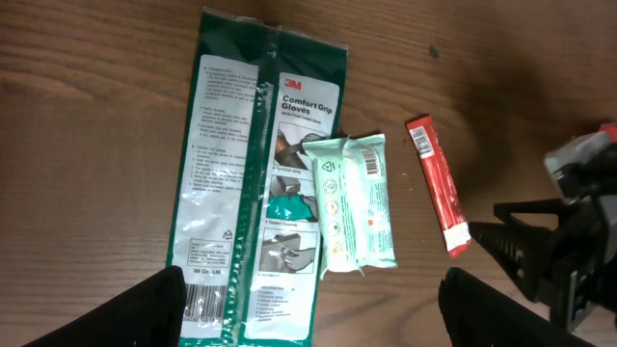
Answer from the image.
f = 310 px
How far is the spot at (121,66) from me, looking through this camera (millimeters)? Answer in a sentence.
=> In camera coordinates, the spot at (121,66) has a depth of 257 mm.
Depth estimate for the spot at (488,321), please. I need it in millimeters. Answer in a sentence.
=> The distance between the camera and the spot at (488,321) comes out to 70 mm.
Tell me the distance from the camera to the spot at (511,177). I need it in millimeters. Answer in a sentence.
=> Looking through the camera, the spot at (511,177) is about 371 mm away.
